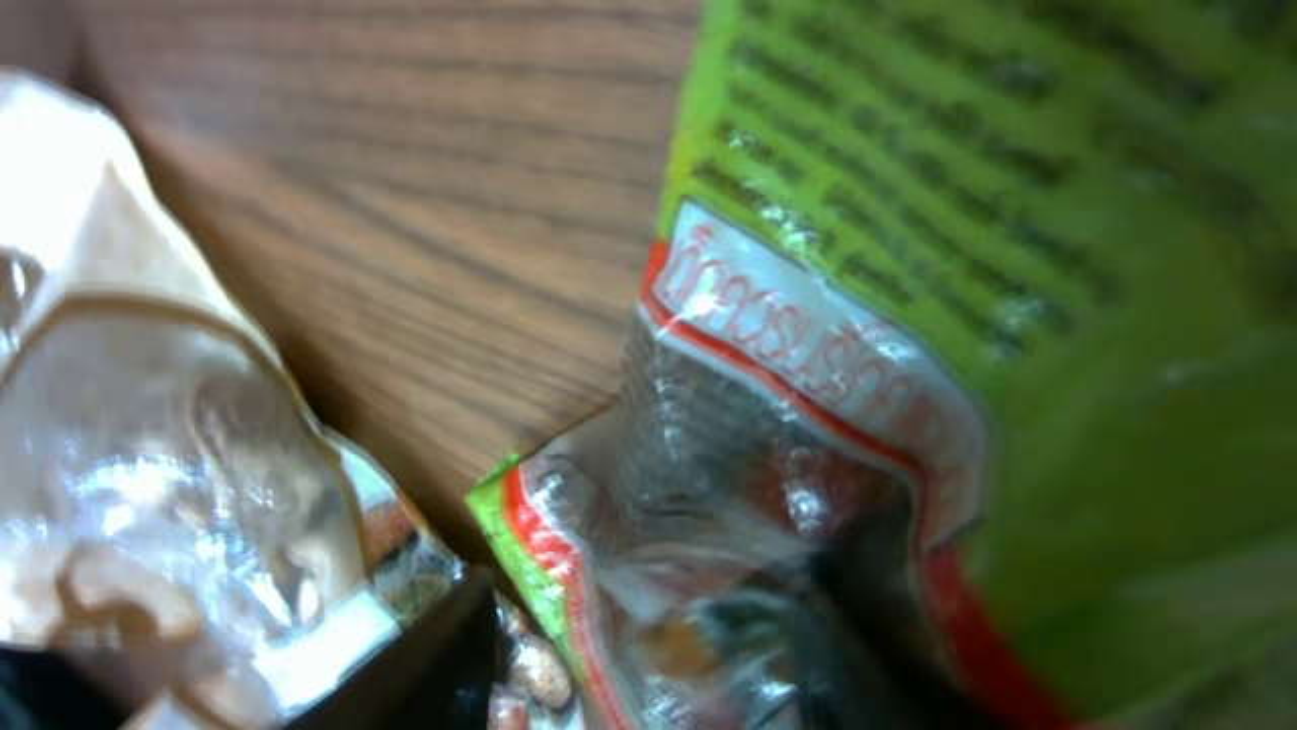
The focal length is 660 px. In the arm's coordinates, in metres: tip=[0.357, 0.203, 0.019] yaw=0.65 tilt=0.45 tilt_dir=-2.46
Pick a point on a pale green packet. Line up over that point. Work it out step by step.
Pale green packet: pixel (975, 262)
Where the gripper would land: (656, 579)
Gap right in the picture ≈ 0.033 m
Gap up in the picture ≈ 0.052 m
Picture right, in the arm's axes = (cos(yaw), sin(yaw)) = (cos(0.65), sin(0.65)) = (0.796, 0.605)
Picture up, in the arm's axes = (-sin(yaw), cos(yaw)) = (-0.605, 0.796)
Move = gap right * picture right + gap up * picture up = 0.033 * (0.796, 0.605) + 0.052 * (-0.605, 0.796) = (-0.005, 0.061) m
Goal = tip + move = (0.357, 0.203) + (-0.005, 0.061) = (0.352, 0.264) m
Distance to move = sqrt((-0.005)^2 + 0.061^2) = 0.061 m
Lined up to begin with (within 0.02 m)? 0.061 >= 0.02, so no
